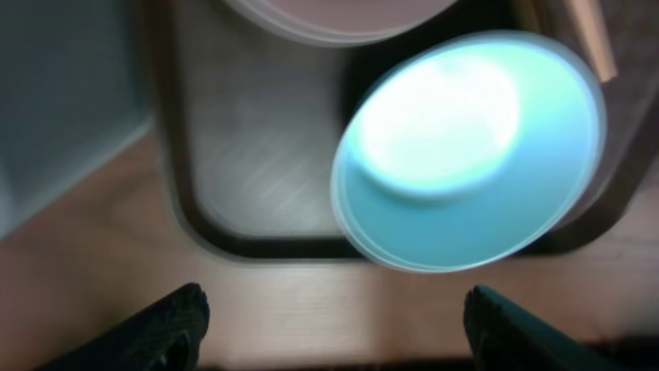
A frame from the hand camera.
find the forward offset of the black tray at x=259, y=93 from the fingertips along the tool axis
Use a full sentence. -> Along where the gripper points, the separation between its tips and the black tray at x=259, y=93 is 105 millimeters.
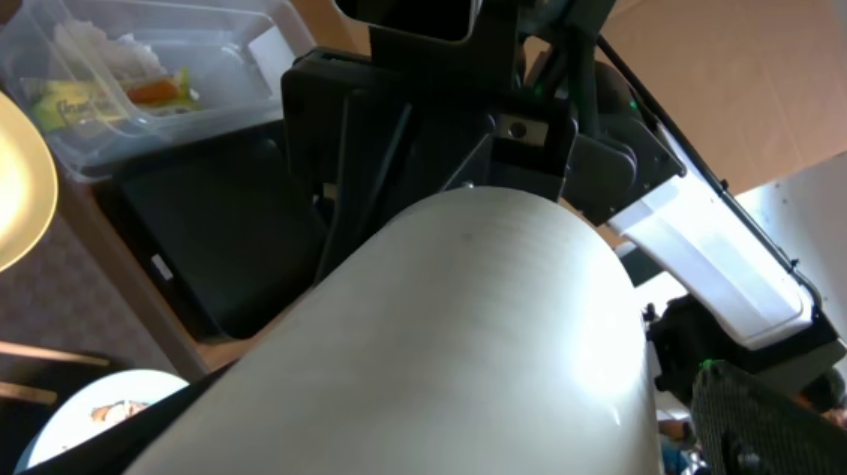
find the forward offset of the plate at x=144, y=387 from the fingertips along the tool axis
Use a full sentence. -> Along where the gripper points, the separation between its tips and the plate at x=144, y=387 is 194 millimeters.
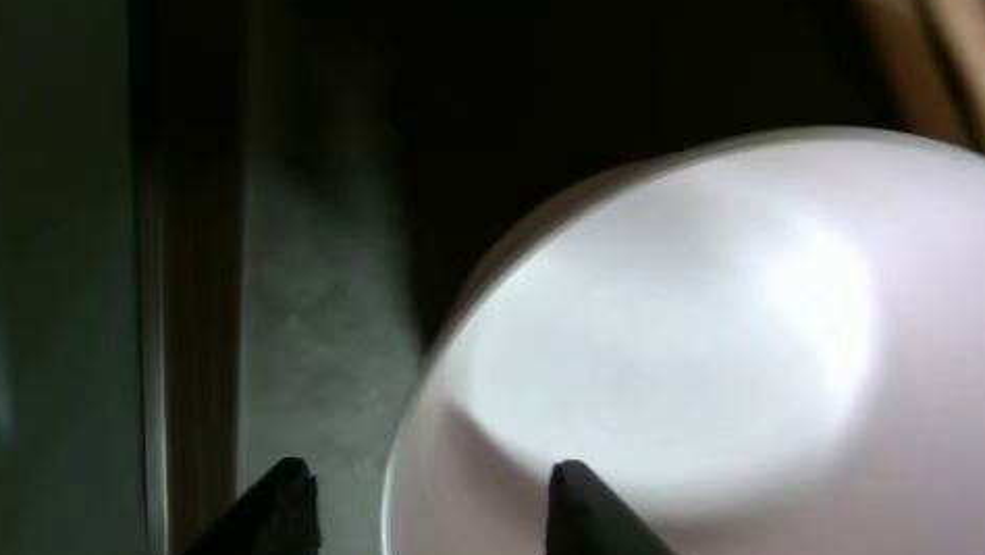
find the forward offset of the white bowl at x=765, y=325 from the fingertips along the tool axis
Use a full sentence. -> Along where the gripper points, the separation between its tips and the white bowl at x=765, y=325 is 48 millimeters.
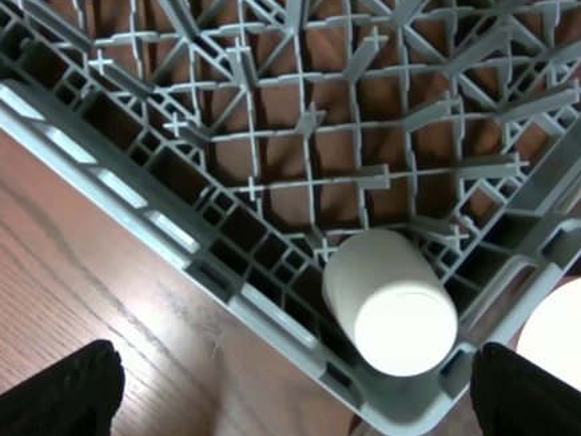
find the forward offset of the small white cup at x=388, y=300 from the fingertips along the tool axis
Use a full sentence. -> Along where the gripper points, the separation between its tips and the small white cup at x=388, y=300 is 117 millimeters.
